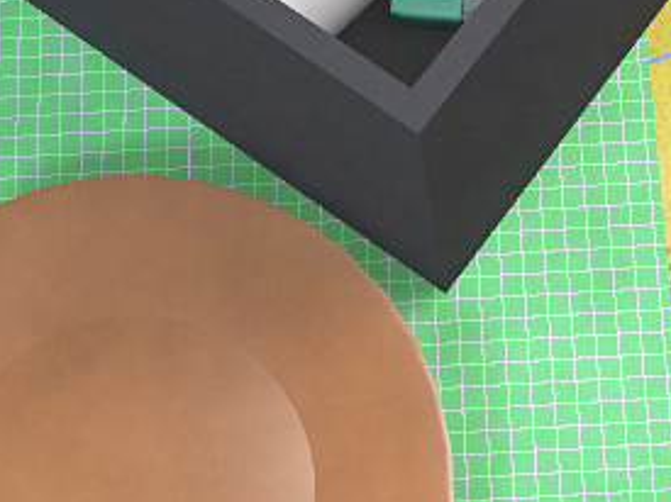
- the depth at the plug near 433,8? Answer in centimetres. Round it.
- 56cm
- What's the range from the camera to the spot at 440,442? Answer in centimetres. Round it.
- 50cm
- Is the spot at 620,57 out past 20cm from the camera?
- yes
- how far apart the plug near 433,8 and the spot at 298,322
Answer in centimetres. Round it.
- 14cm
- how far away is the spot at 357,266 from the camera in this shot
Answer in centimetres. Round it.
- 52cm
- i need the depth for the spot at 386,310
Answer in centimetres. Round it.
- 52cm
